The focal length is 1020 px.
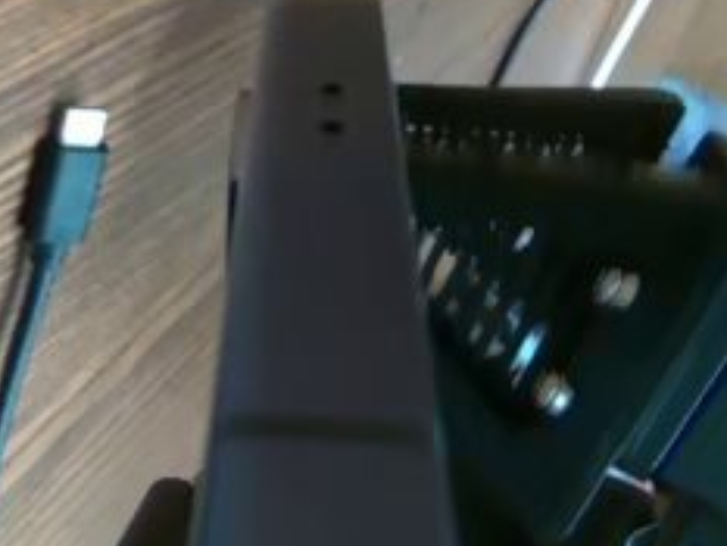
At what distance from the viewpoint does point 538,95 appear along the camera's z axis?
0.24 m

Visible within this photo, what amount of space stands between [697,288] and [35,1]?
116mm

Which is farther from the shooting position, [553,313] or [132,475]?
[132,475]

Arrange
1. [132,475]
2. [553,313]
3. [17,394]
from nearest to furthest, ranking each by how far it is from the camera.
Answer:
[553,313] < [17,394] < [132,475]

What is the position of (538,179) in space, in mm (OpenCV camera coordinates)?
(29, -16, 174)

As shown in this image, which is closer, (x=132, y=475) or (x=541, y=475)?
(x=541, y=475)

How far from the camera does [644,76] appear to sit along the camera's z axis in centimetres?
83.5

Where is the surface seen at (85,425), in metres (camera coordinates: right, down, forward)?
(-0.072, 0.039, 0.258)

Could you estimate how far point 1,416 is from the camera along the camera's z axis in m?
0.21

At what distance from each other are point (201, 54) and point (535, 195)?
0.08 m

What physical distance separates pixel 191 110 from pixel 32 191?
0.159ft

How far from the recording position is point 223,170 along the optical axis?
25.0cm

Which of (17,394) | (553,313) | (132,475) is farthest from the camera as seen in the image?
(132,475)

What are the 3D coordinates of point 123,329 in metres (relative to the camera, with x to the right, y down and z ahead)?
(-0.059, 0.014, 0.247)

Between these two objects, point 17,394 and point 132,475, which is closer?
point 17,394

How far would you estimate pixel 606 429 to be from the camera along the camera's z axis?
0.18 metres

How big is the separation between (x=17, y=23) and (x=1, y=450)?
102mm

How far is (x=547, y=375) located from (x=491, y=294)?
0.02m

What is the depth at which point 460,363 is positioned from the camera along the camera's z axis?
0.609ft

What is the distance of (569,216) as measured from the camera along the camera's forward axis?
0.569ft

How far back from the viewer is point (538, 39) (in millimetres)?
464

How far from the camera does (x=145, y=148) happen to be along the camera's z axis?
0.21 meters

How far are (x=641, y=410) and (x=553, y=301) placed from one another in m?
0.02
